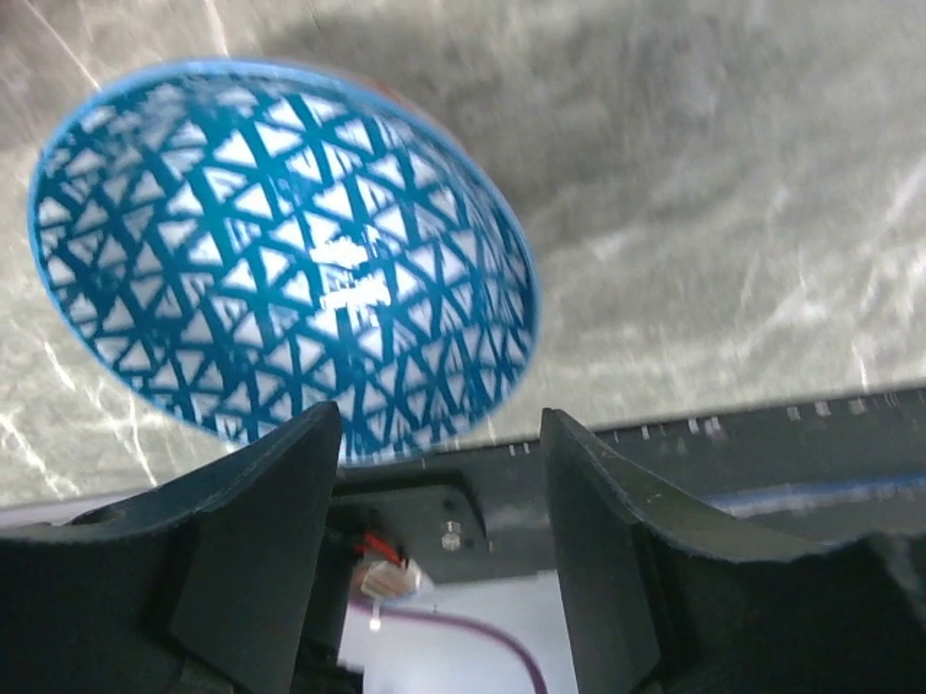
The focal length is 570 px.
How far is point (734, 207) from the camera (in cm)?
17.4
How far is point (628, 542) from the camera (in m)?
0.07
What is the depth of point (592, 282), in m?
0.20
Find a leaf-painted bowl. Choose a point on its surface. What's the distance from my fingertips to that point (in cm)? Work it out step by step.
Where the fingertips would meet: pixel (438, 418), depth: about 14.9 cm
Leaf-painted bowl: pixel (265, 242), depth: about 17.2 cm
Ahead = object depth - fingertip depth = 17.2 - 14.9 = 2.3 cm
Right of the fingertips: about -5.4 cm
Down from the fingertips: about -5.1 cm
Total distance = sqrt(ahead^2 + right^2 + down^2) = sqrt(2.3^2 + (-5.4)^2 + (-5.1)^2) = 7.8 cm
